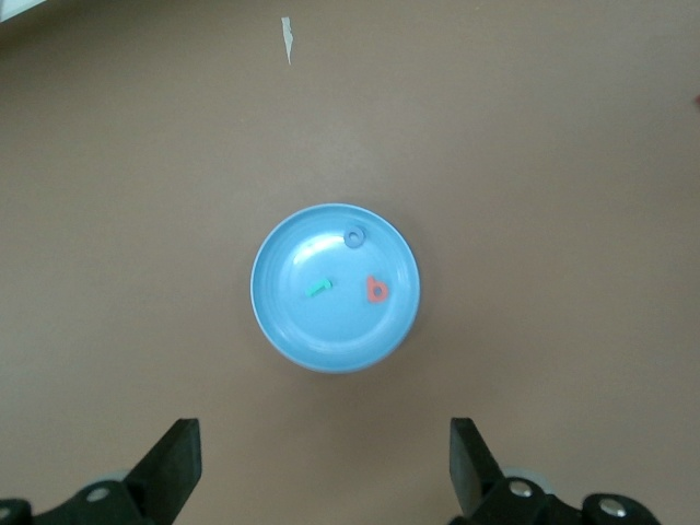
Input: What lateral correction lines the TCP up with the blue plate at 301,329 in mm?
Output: left: 54
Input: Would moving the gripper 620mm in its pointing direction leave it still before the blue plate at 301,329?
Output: Nope.
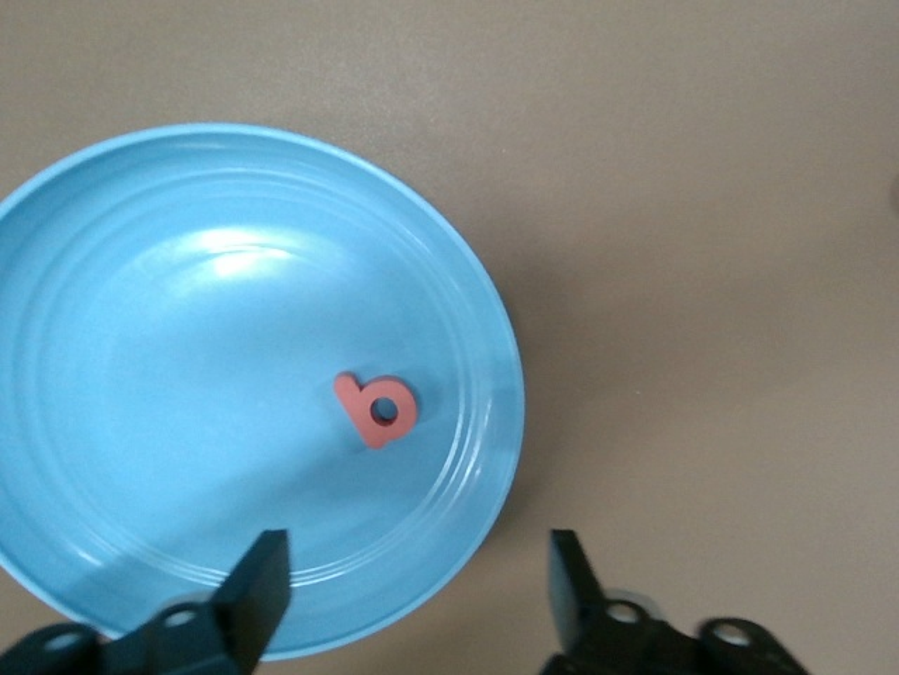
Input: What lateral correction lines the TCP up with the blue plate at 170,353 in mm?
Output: left: 95
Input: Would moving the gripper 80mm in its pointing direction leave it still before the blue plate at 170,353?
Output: Nope.
